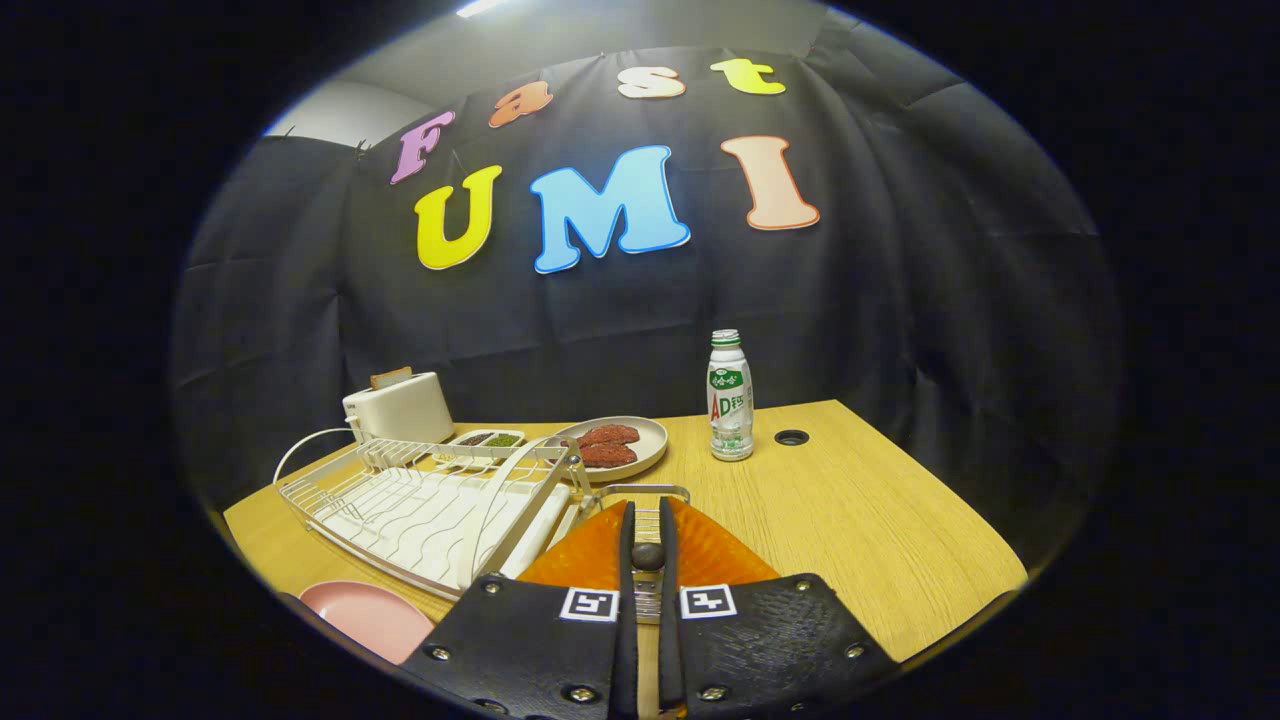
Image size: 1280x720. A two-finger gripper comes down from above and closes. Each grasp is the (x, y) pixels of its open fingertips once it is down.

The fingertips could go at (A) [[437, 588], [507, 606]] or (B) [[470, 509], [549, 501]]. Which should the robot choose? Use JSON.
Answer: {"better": "B", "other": "off_balance"}

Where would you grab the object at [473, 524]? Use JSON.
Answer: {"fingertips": [[465, 520], [543, 503]]}

